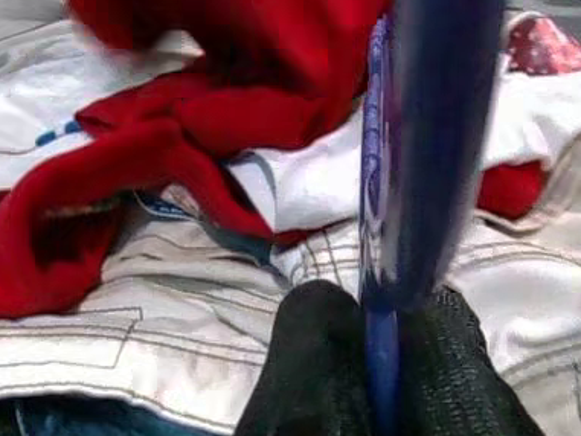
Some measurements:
At what distance from the camera does the point at (197, 134) appear? No need to be exact. Write numbers in words. Twenty-three centimetres
Estimate depth: the point at (244, 93). No need to be exact. Write numbers in words. Twenty-three centimetres
What's the z-distance of the point at (115, 316) from the camera? No need to be exact. Write numbers in words. Twenty-three centimetres
I'd like to know the distance between the point at (238, 252) and the point at (115, 316). No need to be exact. Write numbers in words. Five centimetres
What distance separates the point at (238, 252) from the camera? No need to be exact. Write numbers in words. Twenty-four centimetres
Give me the range from the camera to the point at (194, 290). No need to be exact. Write numbers in words. Twenty-four centimetres
